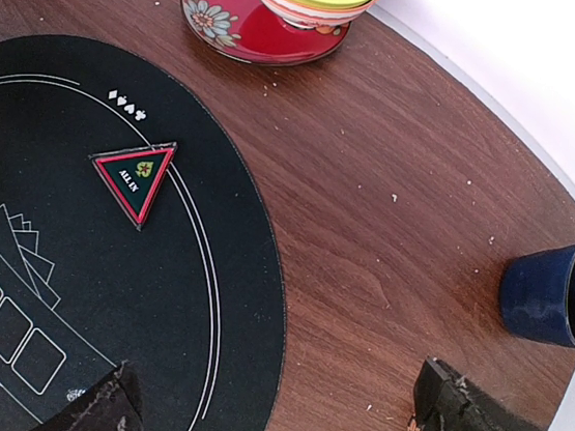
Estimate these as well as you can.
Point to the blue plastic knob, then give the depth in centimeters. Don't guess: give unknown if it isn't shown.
unknown
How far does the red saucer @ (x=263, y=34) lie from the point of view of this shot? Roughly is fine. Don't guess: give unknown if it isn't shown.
29 centimeters
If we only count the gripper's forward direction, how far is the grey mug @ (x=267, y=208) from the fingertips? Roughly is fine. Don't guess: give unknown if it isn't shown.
unknown
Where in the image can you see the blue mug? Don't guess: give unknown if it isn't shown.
(x=556, y=295)
